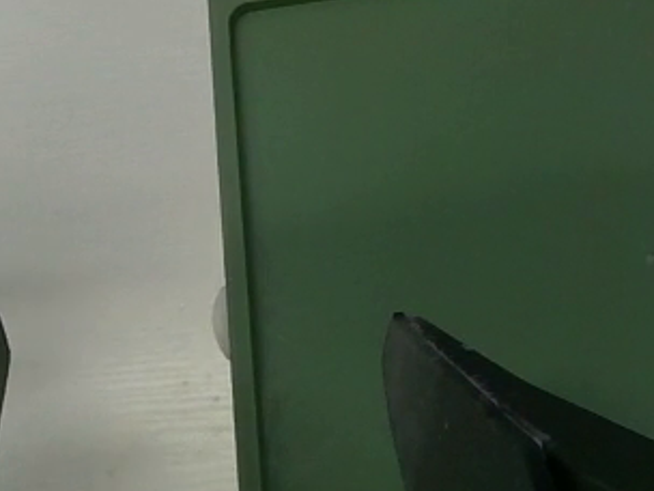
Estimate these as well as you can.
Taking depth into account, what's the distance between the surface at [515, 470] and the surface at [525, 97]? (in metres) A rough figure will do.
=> 0.15 m.
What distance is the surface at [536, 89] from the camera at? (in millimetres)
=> 223 mm.
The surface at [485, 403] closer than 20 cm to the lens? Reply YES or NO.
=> YES.
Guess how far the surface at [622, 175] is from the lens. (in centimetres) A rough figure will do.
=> 22 cm.
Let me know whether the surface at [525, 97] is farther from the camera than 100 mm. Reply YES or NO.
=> YES.
